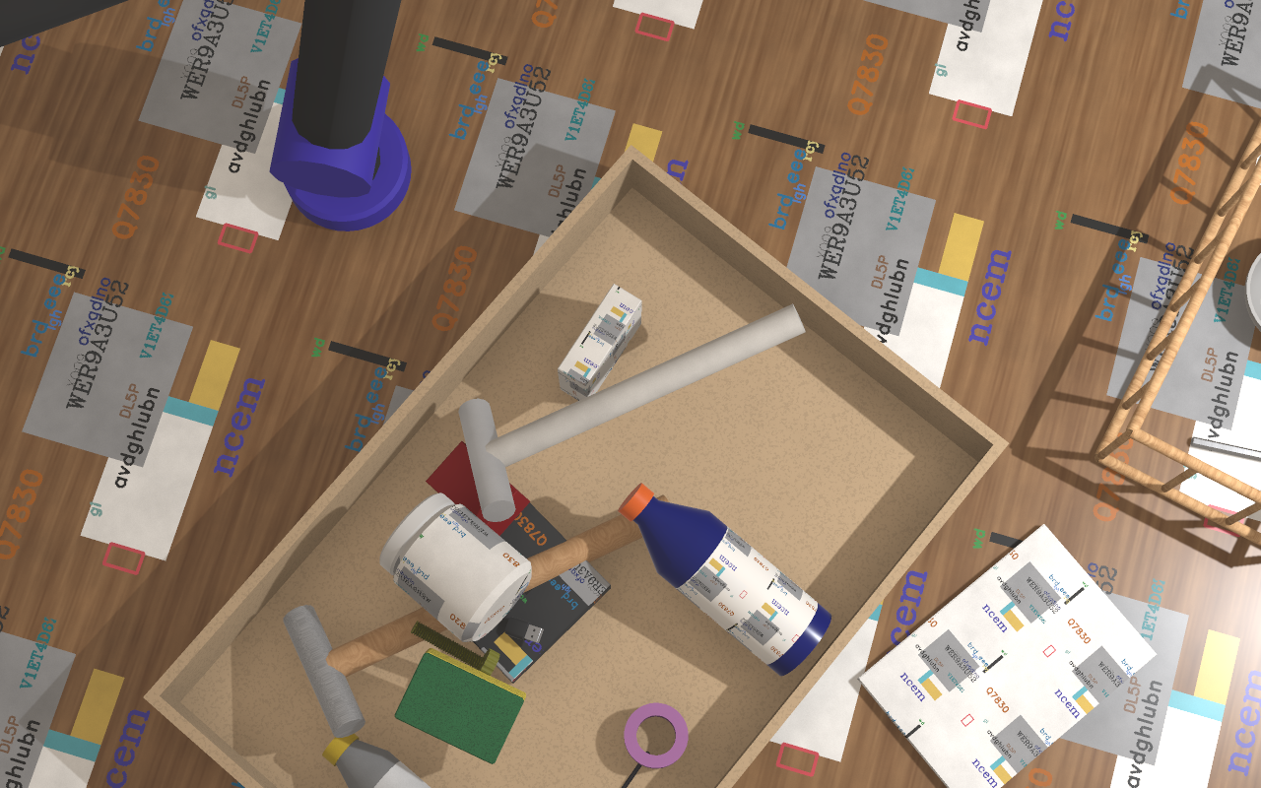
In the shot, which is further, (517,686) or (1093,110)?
(1093,110)

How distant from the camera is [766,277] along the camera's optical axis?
1.62 meters

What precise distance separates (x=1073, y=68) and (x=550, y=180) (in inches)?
18.80

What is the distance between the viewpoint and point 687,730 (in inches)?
61.13

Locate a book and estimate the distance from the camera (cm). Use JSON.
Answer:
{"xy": [1007, 666], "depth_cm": 158.0}

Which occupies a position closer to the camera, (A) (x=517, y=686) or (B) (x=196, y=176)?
(A) (x=517, y=686)

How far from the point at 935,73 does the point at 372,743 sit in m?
0.76

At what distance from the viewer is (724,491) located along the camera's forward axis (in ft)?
5.31

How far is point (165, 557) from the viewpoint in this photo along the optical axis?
63.33 inches

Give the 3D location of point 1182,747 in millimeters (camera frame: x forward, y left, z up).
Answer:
(1576, -454, -291)

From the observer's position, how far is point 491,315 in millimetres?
1579

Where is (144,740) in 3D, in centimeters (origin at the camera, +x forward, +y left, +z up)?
(157.5, 40.0, -28.5)

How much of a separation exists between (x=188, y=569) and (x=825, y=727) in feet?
1.79

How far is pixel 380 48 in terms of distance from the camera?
4.408ft

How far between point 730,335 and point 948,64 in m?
0.38

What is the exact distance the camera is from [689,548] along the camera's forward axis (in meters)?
1.52

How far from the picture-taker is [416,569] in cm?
148.7
